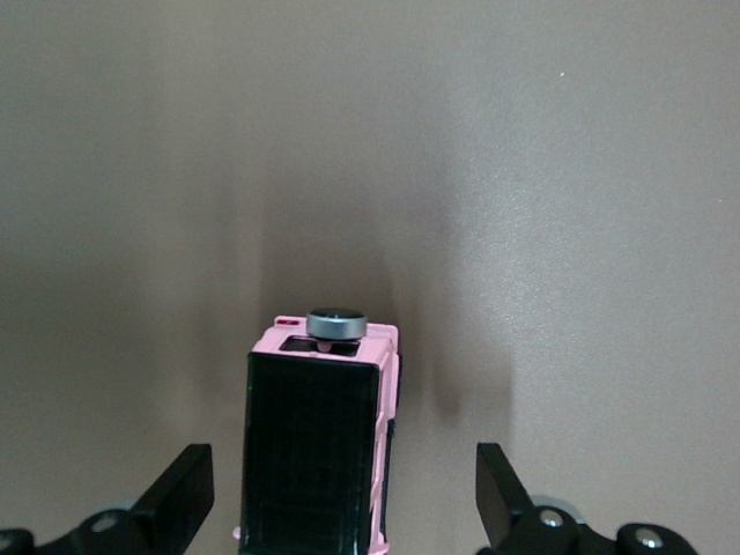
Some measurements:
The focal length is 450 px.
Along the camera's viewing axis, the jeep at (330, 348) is 14.8 cm out.
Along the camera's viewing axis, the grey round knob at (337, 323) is 15.2 cm out.
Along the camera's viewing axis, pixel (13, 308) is 20.3 cm out.
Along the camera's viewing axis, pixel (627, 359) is 17.9 cm out.
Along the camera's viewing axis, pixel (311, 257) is 18.8 cm out.
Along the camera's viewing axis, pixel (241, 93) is 18.6 cm out.
